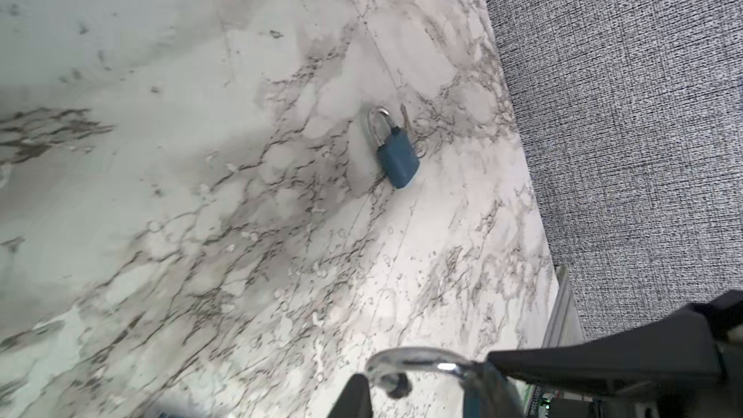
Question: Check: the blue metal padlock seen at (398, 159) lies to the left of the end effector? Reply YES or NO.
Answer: YES.

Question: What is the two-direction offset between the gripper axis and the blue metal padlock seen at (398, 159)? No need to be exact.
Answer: Left: 2 centimetres and down: 4 centimetres.

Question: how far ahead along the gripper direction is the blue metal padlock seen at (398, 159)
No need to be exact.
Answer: 22 centimetres.

